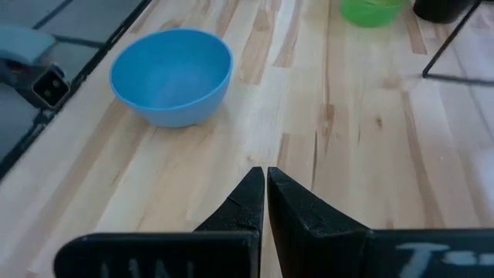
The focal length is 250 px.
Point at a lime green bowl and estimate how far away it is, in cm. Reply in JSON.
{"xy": [367, 15], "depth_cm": 45.4}
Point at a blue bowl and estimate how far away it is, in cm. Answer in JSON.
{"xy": [170, 73], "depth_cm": 37.5}
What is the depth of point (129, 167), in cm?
30.6
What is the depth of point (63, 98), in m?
0.361
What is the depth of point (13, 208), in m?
0.280
